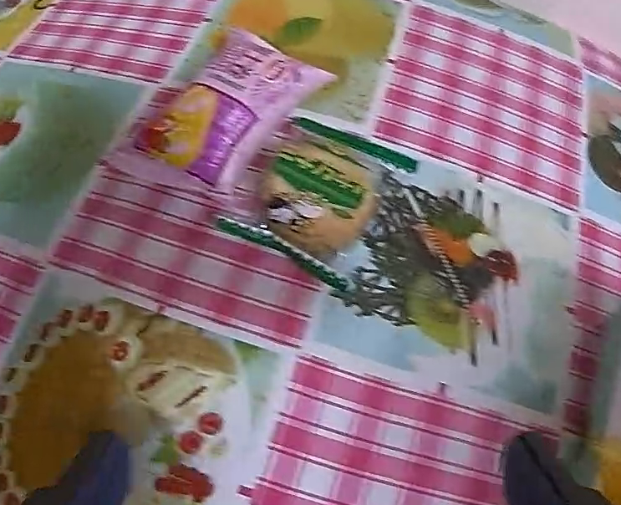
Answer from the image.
From the viewpoint of this photo, the spot at (522, 100) is 28.2 centimetres away.
Along the camera's viewing axis, the spot at (74, 100) is 25.9 centimetres out.
Seen from the camera, the spot at (527, 182) lies at a depth of 25.7 centimetres.
A string stretched from the spot at (330, 184) to the spot at (527, 182) would measure 11.5 centimetres.
Between the spot at (451, 45) and the spot at (184, 385), the lens is nearest to the spot at (184, 385).
The distance between the camera and the spot at (380, 317) comes out to 21.3 centimetres.
